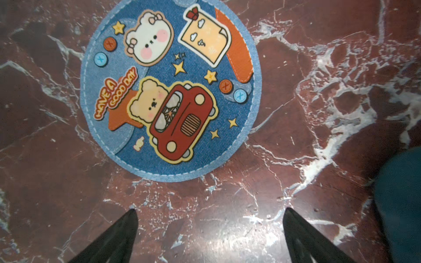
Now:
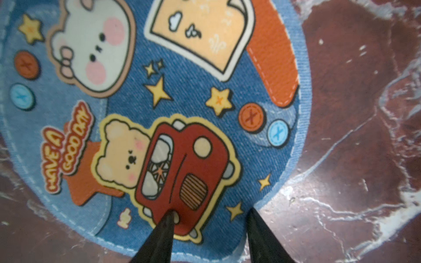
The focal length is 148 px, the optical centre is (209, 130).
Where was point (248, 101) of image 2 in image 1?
[224, 78]
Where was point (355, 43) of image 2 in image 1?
[281, 59]
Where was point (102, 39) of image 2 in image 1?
[155, 38]
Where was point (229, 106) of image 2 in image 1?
[215, 79]
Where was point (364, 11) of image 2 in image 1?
[284, 45]
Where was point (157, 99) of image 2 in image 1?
[177, 71]
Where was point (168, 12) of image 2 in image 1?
[191, 32]
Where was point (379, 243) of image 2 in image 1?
[305, 185]
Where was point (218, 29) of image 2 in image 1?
[213, 42]
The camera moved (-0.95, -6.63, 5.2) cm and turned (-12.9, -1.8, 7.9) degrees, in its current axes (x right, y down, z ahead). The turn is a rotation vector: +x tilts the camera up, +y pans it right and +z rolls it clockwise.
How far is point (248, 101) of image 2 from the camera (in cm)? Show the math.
In image 1: (224, 78)
Lens distortion: small
Without the rotation = (224, 78) rotated by (12.9, 1.8, -7.9) degrees = (220, 34)
Disparity in y = 34 - 101 = -67 px
Pixels from centre = 34 - 130 = -96 px
Depth = (focal length × move down - pixels from centre × move ahead) / disparity = (148 × (-6.63) - (-96) × 5.2) / (-67) = (-981.24 - (-499.2)) / (-67) = -482.04 / (-67) = 7.2 cm
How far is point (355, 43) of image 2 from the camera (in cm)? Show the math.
In image 1: (281, 59)
Lens distortion: small, but non-square pixels can throw off triangulation
Depth ≈ 7.5 cm
